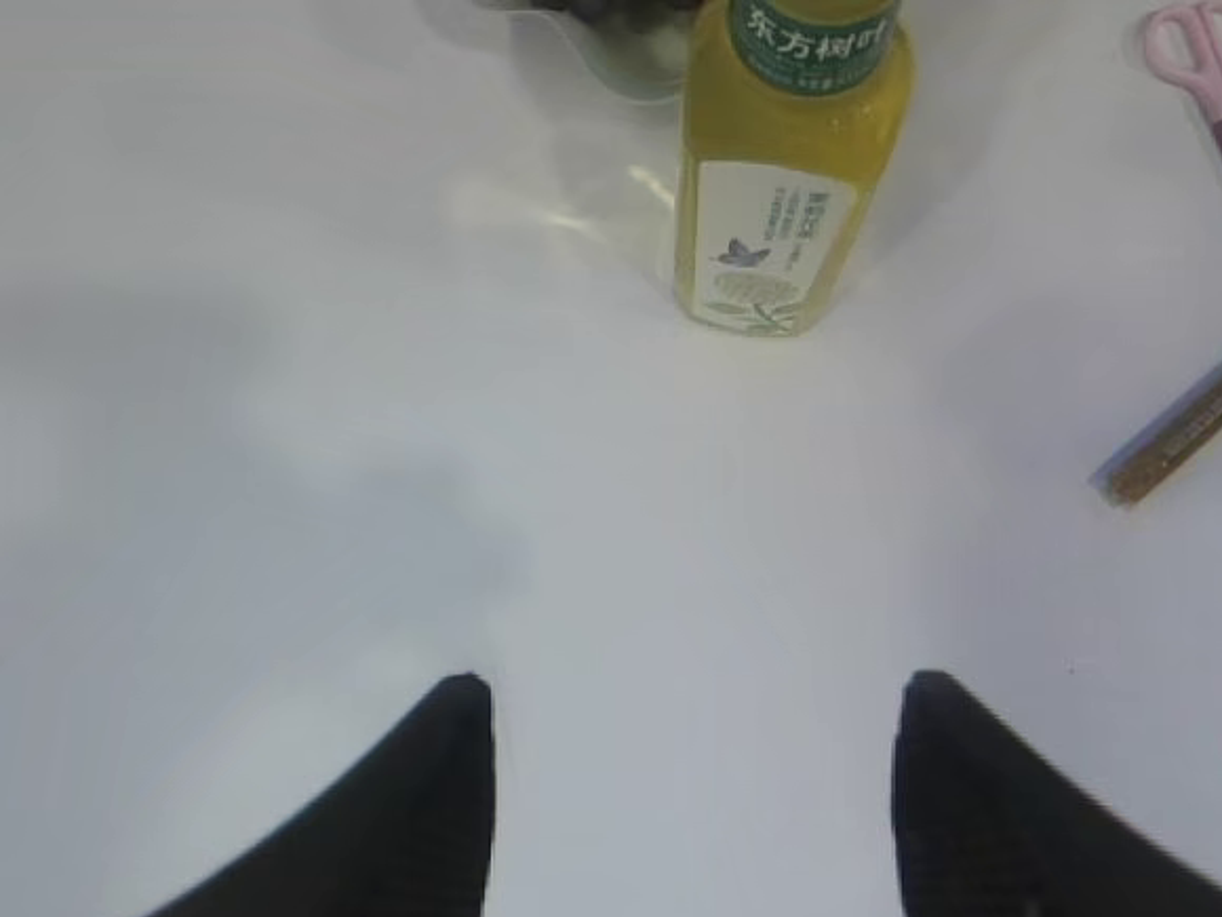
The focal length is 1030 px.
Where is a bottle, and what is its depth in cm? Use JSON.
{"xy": [797, 89], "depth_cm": 25.0}
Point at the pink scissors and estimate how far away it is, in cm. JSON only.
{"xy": [1218, 83], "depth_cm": 42.7}
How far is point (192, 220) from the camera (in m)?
0.40
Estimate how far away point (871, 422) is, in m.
0.39
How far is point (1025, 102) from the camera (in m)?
0.43
